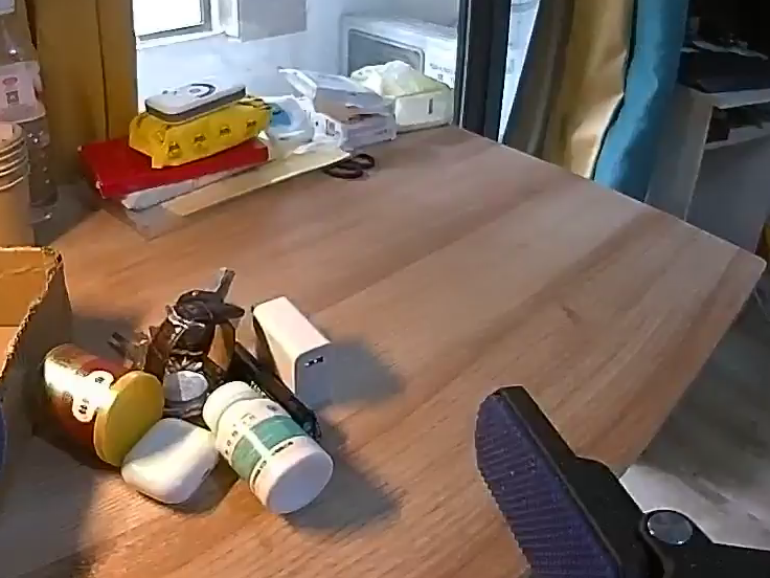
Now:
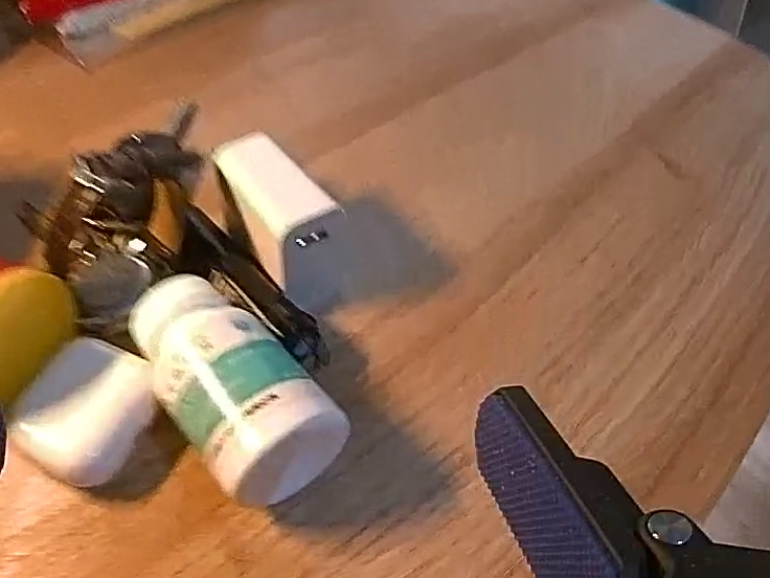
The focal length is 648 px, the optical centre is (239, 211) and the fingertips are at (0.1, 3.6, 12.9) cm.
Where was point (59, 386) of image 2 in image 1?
[155, 445]
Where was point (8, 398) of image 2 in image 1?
[122, 452]
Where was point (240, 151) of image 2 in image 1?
[268, 307]
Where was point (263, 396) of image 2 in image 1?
[284, 443]
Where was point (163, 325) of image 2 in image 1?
[223, 409]
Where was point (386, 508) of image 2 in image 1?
[354, 518]
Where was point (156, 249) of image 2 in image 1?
[212, 367]
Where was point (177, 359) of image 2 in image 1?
[233, 426]
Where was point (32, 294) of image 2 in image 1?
[142, 389]
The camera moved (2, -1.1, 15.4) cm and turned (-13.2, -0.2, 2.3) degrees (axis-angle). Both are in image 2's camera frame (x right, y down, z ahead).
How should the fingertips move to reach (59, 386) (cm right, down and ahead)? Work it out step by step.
In image 1: (155, 445)
Lens distortion: small
Without the rotation = (155, 445) rotated by (13.2, 0.2, -2.3) degrees = (168, 289)
Disparity in x = 168 - 59 = 109 px
Pixels from centre = 168 - 239 = -71 px
Depth = (focal length × move right - pixels from centre × move ahead) / disparity = (648 × 2 - (-71) × 15.4) / 109 = (1296 - (-1093.4)) / 109 = 2389.4 / 109 = 21.9 cm
Right of the camera ≈ -6.4 cm
Down from the camera ≈ 6.3 cm
From the fingertips = (right, down, depth) - fingertips = (-6.4, 6.3, 21.9) - (0.1, 3.6, 12.9) = (-6.5, 2.7, 9.0) cm
Between the fingers? no
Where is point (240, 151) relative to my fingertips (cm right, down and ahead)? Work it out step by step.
In image 1: (268, 307)
Lens distortion: small
Without the rotation = (268, 307) rotated by (13.2, 0.2, -2.3) degrees = (271, 156)
Disparity in x = 271 - 240 = 31 px
Pixels from centre = 271 - 239 = 32 px
Depth = (focal length × move right - pixels from centre × move ahead) / disparity = (648 × 2 - 32 × 15.4) / 31 = (1296 - 492.8) / 31 = 803.2 / 31 = 25.9 cm
Right of the camera = (x - centre x) × depth / focal length = (240 - 239) × 25.9 / 648 = 0.0 cm
Down from the camera = (y - centre y) × depth / focal length = (151 - 211) × 25.9 / 648 = -2.4 cm
From the fingertips = (right, down, depth) - fingertips = (0.0, -2.4, 25.9) - (0.1, 3.6, 12.9) = (-0.1, -6.0, 13.0) cm
Between the fingers? no
